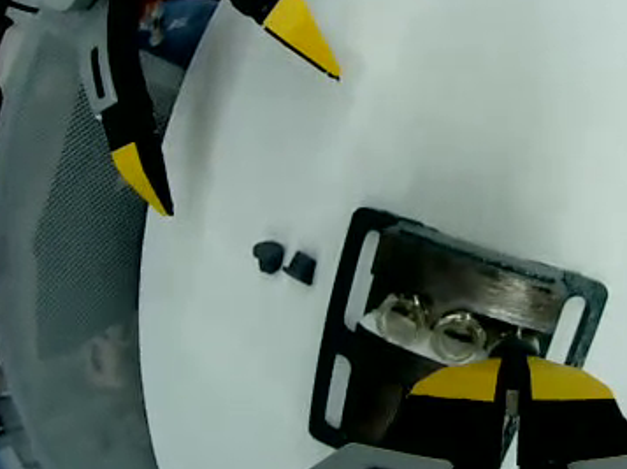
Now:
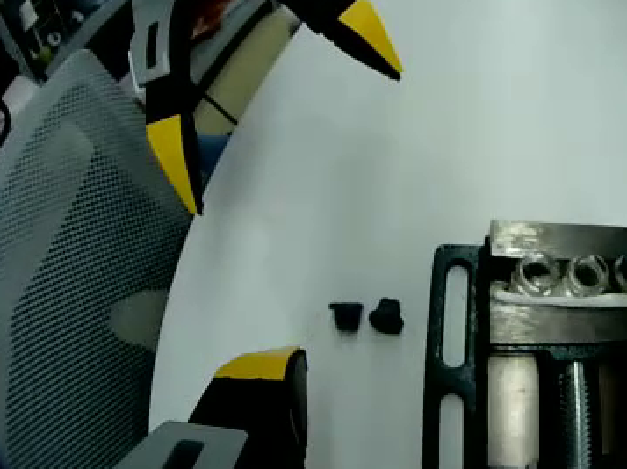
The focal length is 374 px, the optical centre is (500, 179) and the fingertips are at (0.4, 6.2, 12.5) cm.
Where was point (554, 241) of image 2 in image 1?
[445, 281]
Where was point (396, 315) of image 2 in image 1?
[310, 270]
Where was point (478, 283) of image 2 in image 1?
[379, 273]
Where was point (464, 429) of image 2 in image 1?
[348, 385]
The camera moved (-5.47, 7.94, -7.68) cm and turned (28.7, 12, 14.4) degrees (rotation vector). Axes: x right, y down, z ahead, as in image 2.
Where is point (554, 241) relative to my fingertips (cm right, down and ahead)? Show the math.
Match in image 1: (445, 281)
Lens distortion: small
With the camera's turn undone = (445, 281) rotated by (-28.7, -12, -14.4) degrees = (394, 584)
Parallax in y = 584 − 241 = 343 px
Pixels from centre = 584 − 179 = 405 px
Depth = (focal length × move down − pixels from centre × move ahead) ÷ parallax = (374 × 7.94 − 405 × (-7.68)) ÷ 343 = (2969.56 − (-3110.4)) ÷ 343 = 6079.96 ÷ 343 = 17.7 cm
Right of the camera = (x − centre x) × depth ÷ focal length = (554 − 500) × 17.7 ÷ 374 = 2.6 cm
Down from the camera = (y − centre y) × depth ÷ focal length = (241 − 179) × 17.7 ÷ 374 = 2.9 cm
From the fingertips = (right, down, depth) − fingertips = (2.6, 2.9, 17.7) − (0.4, 6.2, 12.5) = (2.2, -3.3, 5.2) cm
If I closed now, would that point be between the fingertips? no
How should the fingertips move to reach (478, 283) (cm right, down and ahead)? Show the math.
Match in image 1: (379, 273)
Lens distortion: small
With the camera's turn undone = (379, 273) rotated by (-28.7, -12, -14.4) degrees = (290, 615)
Parallax in y = 615 − 283 = 332 px
Pixels from centre = 615 − 179 = 436 px
Depth = (focal length × move down − pixels from centre × move ahead) ÷ parallax = (374 × 7.94 − 436 × (-7.68)) ÷ 332 = (2969.56 − (-3348.48)) ÷ 332 = 6318.04 ÷ 332 = 19.0 cm
Right of the camera ≈ -1.1 cm
Down from the camera ≈ 5.5 cm
From the fingertips = (right, down, depth) − fingertips = (-1.1, 5.5, 19.0) − (0.4, 6.2, 12.5) = (-1.5, -0.7, 6.5) cm
If I closed now, would that point be between the fingertips? no
